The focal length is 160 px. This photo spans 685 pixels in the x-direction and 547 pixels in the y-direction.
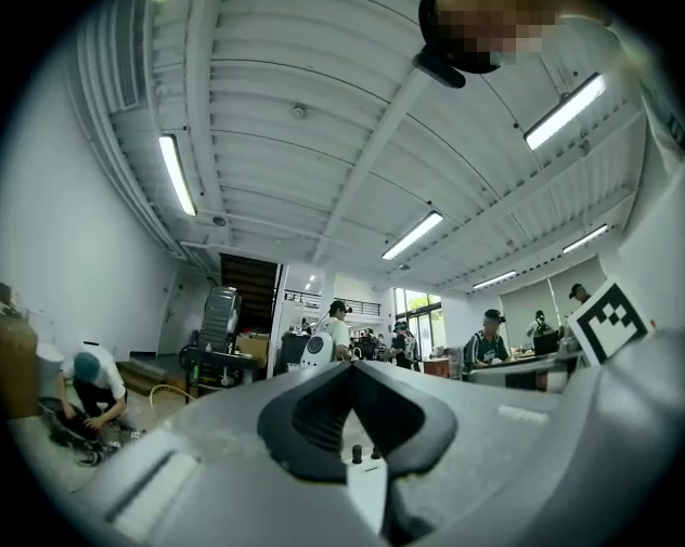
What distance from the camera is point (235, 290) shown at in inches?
104.60

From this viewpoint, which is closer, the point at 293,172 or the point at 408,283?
the point at 293,172

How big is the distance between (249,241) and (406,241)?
2.668 m

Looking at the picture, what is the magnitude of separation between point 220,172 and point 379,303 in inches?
214.88

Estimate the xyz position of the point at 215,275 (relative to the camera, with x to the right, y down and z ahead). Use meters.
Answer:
(-3.283, 0.038, 3.624)

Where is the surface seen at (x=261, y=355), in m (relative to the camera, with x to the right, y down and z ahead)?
(-1.233, 1.244, 2.182)

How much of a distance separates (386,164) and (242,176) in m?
1.633

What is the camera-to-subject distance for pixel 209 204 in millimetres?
1784

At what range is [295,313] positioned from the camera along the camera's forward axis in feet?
12.309

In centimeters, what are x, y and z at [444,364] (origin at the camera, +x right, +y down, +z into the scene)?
(244.6, 218.0, 319.9)

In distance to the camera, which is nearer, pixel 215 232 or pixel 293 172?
pixel 293 172

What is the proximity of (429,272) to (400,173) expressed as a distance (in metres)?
2.731

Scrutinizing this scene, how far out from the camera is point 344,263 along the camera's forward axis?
3427 millimetres

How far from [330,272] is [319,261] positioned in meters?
0.306

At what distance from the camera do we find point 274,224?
6.850 ft

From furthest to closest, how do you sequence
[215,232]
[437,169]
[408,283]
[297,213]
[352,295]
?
[352,295]
[408,283]
[215,232]
[297,213]
[437,169]

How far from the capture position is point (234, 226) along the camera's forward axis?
2424mm

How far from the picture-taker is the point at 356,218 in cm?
225.2

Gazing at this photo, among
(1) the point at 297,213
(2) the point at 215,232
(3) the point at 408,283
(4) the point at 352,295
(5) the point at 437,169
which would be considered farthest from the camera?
(4) the point at 352,295

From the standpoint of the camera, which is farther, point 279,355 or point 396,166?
point 279,355

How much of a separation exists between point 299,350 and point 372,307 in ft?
11.369

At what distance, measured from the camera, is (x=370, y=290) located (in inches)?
222.63

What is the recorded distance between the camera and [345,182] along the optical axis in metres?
1.737
